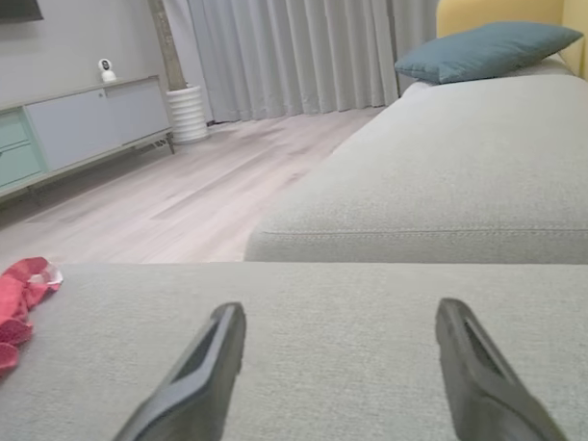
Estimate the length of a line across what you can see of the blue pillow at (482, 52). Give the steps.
Actual span ≈ 52.1 cm
Opposite edges: (407, 75), (566, 28)
Span in pixels = √((566 − 407)² + (75 − 28)²) = 166 px
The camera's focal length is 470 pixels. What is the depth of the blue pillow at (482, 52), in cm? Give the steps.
Depth = focal length × actual span ÷ span in pixels = 470 × 52.1 ÷ 166 = 147.5 cm
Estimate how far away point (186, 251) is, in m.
1.52
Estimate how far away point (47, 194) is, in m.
2.62
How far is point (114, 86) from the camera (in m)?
2.66
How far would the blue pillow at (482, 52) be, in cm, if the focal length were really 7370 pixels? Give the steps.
Depth = focal length × actual span ÷ span in pixels = 7370 × 52.1 ÷ 166 = 2313.1 cm
